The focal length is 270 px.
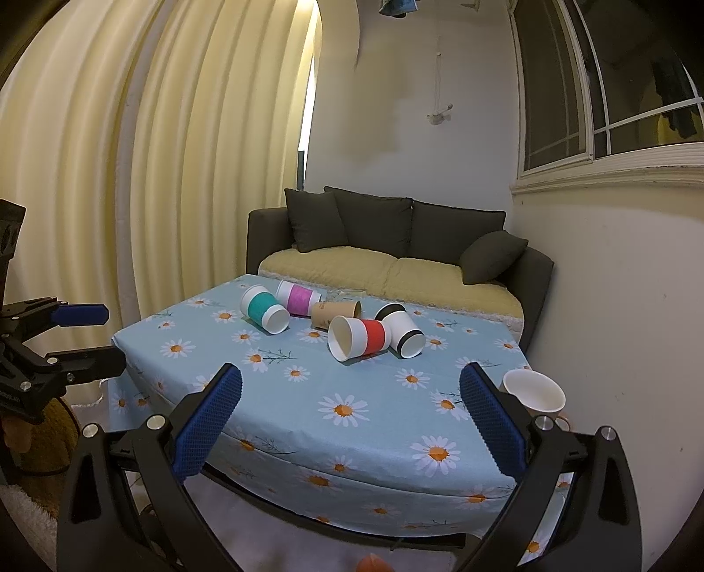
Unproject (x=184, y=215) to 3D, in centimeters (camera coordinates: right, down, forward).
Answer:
(-70.1, -32.7, 96.9)

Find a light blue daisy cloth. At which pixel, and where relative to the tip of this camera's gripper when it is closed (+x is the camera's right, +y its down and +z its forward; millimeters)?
[352,396], offset (4, 108, 227)

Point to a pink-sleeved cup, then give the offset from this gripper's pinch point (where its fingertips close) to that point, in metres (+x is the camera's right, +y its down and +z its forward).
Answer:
[295, 298], offset (-0.112, -0.024, 0.430)

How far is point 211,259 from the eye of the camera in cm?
118.6

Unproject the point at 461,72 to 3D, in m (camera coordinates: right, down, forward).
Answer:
(0.728, -1.417, 1.190)

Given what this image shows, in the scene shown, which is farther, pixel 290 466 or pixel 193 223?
pixel 193 223

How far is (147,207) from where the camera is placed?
0.777 meters

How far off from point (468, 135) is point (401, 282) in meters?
1.099

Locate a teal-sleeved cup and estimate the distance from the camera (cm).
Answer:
[264, 308], 48.5 cm

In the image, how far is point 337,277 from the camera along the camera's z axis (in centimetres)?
107.7

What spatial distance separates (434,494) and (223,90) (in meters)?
1.502

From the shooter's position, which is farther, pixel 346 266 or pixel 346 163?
pixel 346 163

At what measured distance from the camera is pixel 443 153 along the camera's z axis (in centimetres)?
141.3

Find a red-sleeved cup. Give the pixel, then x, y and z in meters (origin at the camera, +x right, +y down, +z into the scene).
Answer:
[359,338], at (0.016, 0.071, 0.418)

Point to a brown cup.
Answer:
(335, 311)

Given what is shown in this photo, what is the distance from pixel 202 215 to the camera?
3.458 ft

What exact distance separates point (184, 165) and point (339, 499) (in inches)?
46.91

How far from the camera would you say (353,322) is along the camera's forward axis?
427 mm

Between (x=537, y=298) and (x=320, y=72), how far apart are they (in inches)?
76.10

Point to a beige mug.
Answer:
[534,390]

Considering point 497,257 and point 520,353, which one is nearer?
point 520,353

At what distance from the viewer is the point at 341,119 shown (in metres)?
1.524

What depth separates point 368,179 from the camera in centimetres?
158.9
